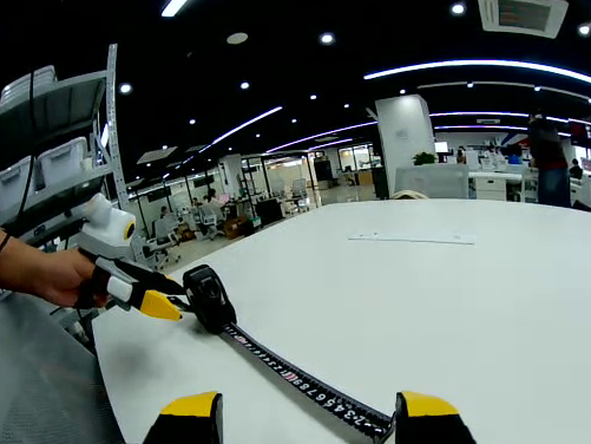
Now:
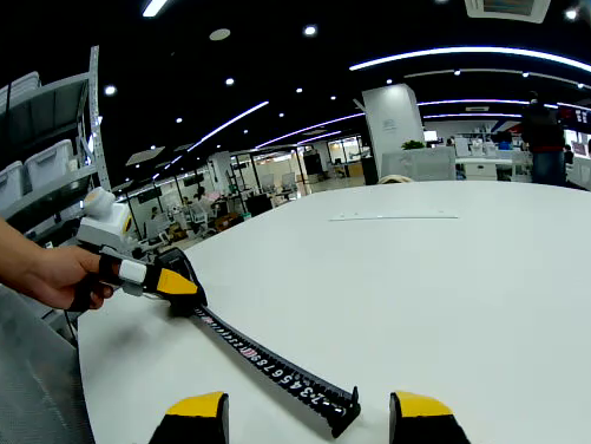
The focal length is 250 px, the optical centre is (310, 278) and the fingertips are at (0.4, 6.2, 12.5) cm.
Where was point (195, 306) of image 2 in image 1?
[225, 323]
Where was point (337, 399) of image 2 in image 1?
[377, 421]
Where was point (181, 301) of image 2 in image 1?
[209, 318]
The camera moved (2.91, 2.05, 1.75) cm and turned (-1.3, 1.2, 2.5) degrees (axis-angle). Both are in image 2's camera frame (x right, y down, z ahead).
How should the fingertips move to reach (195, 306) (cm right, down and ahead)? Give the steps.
Same point in image 1: (225, 323)
Lens distortion: too large to triangulate
Estimated depth ≈ 29.8 cm
Right of the camera ≈ -15.0 cm
Down from the camera ≈ 3.6 cm
Offset = (right, down, depth) − fingertips = (-15.0, 3.6, 29.8) − (0.4, 6.2, 12.5) = (-15.4, -2.6, 17.3) cm
Is that point where the fingertips would close? no
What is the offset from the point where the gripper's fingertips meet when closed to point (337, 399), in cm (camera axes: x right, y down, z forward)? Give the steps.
Same point in image 1: (377, 421)
Lens distortion: too large to triangulate
Estimated depth ≈ 13.1 cm
Right of the camera ≈ 1.5 cm
Down from the camera ≈ 7.0 cm
Offset = (right, down, depth) − fingertips = (1.5, 7.0, 13.1) − (0.4, 6.2, 12.5) = (1.1, 0.8, 0.6) cm
Is that point where the fingertips would close? maybe
